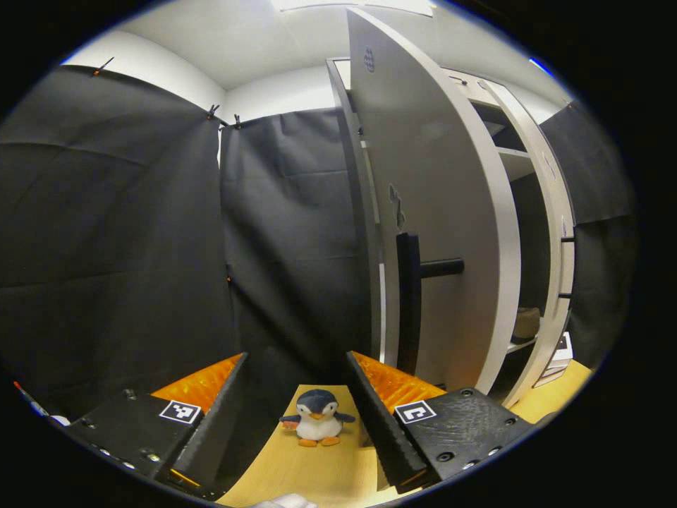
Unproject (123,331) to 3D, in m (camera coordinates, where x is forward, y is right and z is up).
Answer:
(0.346, -0.546, -0.232)

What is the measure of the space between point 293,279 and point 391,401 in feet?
2.66

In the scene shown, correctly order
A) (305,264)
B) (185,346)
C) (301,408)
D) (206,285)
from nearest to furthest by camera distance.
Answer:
(301,408) → (185,346) → (206,285) → (305,264)

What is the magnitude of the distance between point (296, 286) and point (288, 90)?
1139mm

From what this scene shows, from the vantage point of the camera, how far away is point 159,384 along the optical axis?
40.1 centimetres

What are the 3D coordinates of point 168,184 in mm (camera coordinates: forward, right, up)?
(541, -537, 263)

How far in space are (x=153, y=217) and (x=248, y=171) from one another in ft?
1.59

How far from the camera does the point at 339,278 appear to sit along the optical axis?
87.6 centimetres

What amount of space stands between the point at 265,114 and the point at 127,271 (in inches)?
38.86

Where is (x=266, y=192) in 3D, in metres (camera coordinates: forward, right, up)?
(0.859, -0.287, 0.287)

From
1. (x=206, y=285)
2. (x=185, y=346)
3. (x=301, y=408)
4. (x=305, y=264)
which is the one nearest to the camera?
(x=301, y=408)

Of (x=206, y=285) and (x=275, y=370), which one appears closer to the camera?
(x=206, y=285)

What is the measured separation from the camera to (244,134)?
85.4cm

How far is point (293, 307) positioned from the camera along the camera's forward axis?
87.2 centimetres

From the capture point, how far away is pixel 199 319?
0.64 m

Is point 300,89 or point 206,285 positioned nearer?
point 206,285

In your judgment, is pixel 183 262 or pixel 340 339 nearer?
pixel 183 262

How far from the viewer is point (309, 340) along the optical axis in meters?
0.88

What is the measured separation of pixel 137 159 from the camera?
40.0cm

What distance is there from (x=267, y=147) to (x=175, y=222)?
0.55 metres

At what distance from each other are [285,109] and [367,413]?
1.21 m

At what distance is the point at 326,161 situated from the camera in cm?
86.0

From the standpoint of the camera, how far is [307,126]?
0.85 m
